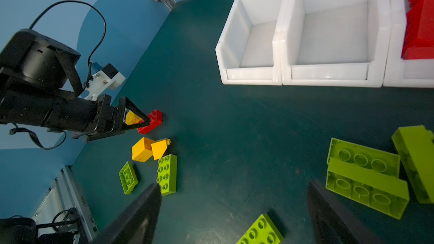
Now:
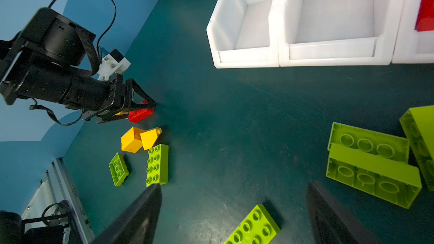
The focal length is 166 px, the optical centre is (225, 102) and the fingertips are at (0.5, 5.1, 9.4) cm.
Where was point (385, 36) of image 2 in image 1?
[375, 63]
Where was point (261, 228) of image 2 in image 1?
[266, 235]
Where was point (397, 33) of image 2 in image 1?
[386, 60]
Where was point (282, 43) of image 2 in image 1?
[284, 64]
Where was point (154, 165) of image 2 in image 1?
[163, 174]
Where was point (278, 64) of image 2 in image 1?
[281, 82]
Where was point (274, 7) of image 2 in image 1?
[278, 33]
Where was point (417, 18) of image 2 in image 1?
[403, 48]
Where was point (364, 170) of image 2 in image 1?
[359, 183]
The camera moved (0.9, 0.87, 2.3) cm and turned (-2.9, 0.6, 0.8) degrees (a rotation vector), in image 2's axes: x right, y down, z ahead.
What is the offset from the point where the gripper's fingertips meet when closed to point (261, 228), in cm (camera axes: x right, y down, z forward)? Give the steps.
Same point in image 1: (266, 235)
Lens distortion: small
Without the rotation = (266, 235) rotated by (2.9, -0.6, -0.8) degrees = (264, 221)
Parallax in y = 221 - 228 = -7 px, too small to triangulate
Depth by eye ≈ 18.4 cm
Right of the camera ≈ 4.0 cm
Down from the camera ≈ 13.1 cm
Offset = (right, down, depth) - fingertips = (4.0, 13.1, 18.4) - (0.5, 5.1, 9.4) = (3.5, 8.0, 9.0) cm
Between the fingers? no
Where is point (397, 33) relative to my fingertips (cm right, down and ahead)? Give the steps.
Same point in image 1: (386, 60)
Lens distortion: small, but non-square pixels can throw off triangulation
Depth by eye ≈ 17.0 cm
Right of the camera ≈ 17.7 cm
Down from the camera ≈ -6.6 cm
Offset = (right, down, depth) - fingertips = (17.7, -6.6, 17.0) - (0.5, 5.1, 9.4) = (17.2, -11.7, 7.6) cm
Between the fingers? no
